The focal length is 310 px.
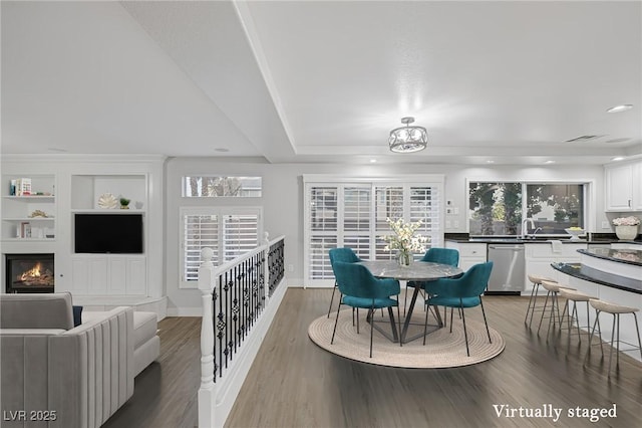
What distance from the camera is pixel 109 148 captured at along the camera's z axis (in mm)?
4785

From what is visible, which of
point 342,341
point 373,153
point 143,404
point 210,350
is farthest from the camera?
point 373,153

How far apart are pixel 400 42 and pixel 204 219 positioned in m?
4.55

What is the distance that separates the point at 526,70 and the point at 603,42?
1.54ft

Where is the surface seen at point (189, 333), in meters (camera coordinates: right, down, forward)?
(-1.84, 1.66, 4.27)

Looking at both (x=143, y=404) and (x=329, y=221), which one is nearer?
(x=143, y=404)

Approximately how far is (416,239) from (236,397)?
8.07 feet

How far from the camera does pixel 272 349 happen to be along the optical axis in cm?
323

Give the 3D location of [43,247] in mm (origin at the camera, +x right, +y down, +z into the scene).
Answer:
(-4736, 574, 5234)

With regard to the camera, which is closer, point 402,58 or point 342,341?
point 402,58

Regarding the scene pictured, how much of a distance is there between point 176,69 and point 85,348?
6.56ft

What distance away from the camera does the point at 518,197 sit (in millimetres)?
6121

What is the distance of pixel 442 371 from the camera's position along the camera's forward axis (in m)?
2.76

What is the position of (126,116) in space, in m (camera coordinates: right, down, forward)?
(-2.13, -1.07, 3.37)

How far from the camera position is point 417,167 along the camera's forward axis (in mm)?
5871

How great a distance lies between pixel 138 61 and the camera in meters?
2.20

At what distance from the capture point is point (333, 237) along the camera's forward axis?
18.9 feet

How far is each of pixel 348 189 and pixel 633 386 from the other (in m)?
4.28

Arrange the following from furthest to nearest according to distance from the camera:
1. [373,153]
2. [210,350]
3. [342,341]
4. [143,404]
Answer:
[373,153] → [342,341] → [143,404] → [210,350]

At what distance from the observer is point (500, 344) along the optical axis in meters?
3.33

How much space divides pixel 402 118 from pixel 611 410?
309cm

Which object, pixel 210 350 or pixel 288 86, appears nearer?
pixel 210 350

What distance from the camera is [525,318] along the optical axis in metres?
4.12
